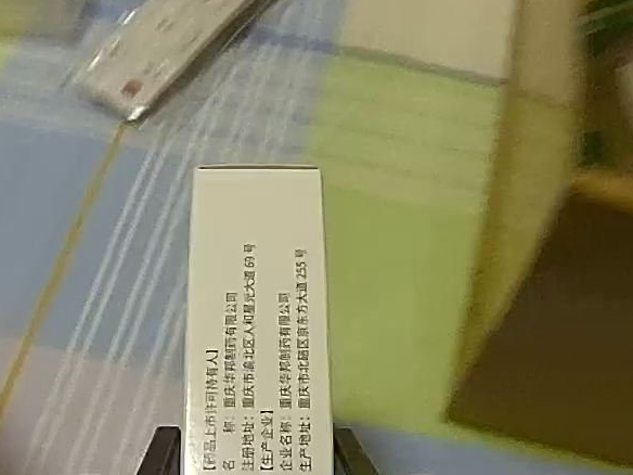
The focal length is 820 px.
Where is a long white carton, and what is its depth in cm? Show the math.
Location: (259, 470)
Endpoints: (186, 420), (331, 420)
Apparent span = 331 - 186 = 145 px
Actual span ~ 2.3 cm
Depth = focal length * actual span / apparent span = 820 * 2.3 / 145 = 13.0 cm
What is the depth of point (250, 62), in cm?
35.2
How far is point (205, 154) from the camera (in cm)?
32.4
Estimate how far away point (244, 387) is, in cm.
13.1
